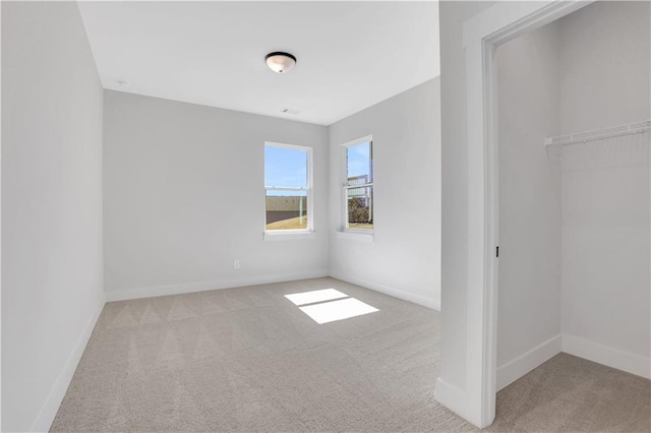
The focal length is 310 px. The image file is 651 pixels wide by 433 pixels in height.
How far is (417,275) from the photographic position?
384 centimetres

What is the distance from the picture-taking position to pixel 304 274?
17.2 ft

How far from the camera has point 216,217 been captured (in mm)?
4578

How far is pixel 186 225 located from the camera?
438 cm

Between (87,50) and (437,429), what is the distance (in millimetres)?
3925

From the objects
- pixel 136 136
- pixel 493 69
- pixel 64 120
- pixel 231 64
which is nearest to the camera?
pixel 493 69

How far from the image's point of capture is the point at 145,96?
4.11 m

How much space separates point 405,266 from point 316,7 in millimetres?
2964

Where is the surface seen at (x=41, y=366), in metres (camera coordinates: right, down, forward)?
(-1.43, 0.75, 1.57)

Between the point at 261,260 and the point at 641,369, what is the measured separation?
13.8 feet

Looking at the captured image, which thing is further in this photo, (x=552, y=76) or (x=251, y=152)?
(x=251, y=152)

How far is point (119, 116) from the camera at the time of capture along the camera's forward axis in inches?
157

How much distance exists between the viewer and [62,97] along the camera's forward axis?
2.03 metres

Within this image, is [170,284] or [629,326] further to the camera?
[170,284]

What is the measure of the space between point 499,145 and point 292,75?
93.2 inches

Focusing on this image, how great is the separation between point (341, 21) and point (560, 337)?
3.08 meters

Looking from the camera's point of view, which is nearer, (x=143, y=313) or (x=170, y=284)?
(x=143, y=313)

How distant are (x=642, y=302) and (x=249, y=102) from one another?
4.43 metres

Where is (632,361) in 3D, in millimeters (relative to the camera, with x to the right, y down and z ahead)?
(2109, 997, 2158)

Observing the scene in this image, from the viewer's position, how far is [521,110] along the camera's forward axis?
2.14 m

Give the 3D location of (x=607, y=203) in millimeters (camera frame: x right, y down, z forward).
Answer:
(2075, -93, 2307)

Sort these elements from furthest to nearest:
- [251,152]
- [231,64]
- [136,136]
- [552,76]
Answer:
[251,152], [136,136], [231,64], [552,76]

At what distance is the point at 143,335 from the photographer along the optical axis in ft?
9.31
